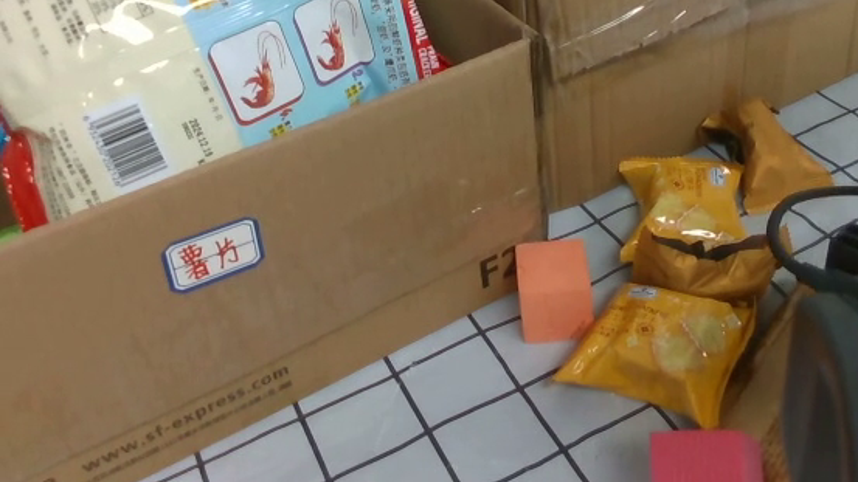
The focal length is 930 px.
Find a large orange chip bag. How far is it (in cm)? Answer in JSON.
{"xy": [663, 347], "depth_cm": 43.6}
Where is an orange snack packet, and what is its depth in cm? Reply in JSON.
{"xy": [781, 169], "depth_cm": 54.1}
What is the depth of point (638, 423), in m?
0.435
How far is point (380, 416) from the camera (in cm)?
45.4
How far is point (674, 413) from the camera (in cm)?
43.5
